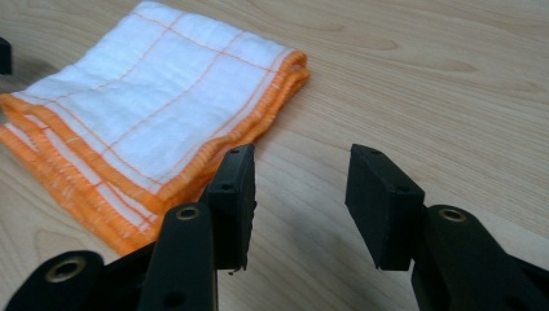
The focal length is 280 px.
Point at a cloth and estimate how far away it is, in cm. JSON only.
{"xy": [122, 130], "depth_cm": 14.3}
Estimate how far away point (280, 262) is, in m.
0.12
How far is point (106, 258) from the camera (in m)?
0.13
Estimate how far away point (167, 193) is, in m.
0.12
